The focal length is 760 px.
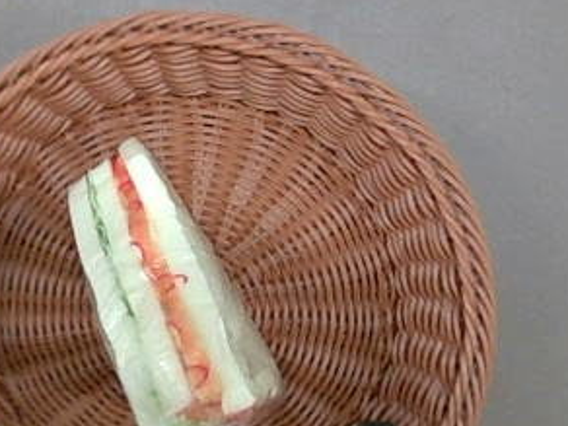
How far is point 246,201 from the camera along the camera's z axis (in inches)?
15.18

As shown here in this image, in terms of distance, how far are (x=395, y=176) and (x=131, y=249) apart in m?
0.13

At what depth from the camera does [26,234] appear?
1.255 ft

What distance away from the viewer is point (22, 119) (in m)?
0.35

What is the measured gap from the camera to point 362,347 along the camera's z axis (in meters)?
0.40

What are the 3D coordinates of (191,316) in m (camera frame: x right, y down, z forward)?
(-0.038, 0.041, 0.302)

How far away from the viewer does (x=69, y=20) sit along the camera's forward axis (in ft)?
1.25

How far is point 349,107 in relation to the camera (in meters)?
0.35

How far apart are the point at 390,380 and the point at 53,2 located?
264mm

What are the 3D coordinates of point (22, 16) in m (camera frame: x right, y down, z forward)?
(-0.137, -0.103, 0.380)

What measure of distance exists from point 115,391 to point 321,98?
0.19 m

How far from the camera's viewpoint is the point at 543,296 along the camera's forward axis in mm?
427

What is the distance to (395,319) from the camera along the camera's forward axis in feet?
1.33

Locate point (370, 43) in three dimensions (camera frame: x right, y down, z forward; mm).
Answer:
(44, -89, 400)

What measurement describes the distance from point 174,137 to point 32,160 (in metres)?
0.07

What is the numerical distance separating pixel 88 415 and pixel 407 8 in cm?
27.3

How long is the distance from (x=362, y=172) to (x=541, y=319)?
0.13 meters

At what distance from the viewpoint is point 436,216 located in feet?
1.19
